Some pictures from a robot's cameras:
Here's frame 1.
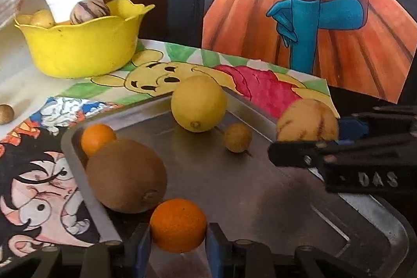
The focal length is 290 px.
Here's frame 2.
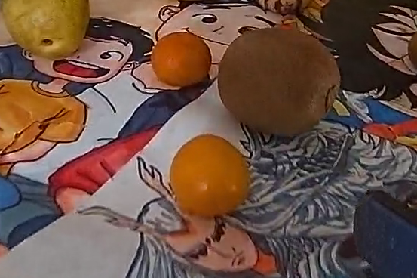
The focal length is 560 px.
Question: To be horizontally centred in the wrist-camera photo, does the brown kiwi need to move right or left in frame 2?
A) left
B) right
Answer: A)

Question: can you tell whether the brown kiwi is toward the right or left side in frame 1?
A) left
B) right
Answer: A)

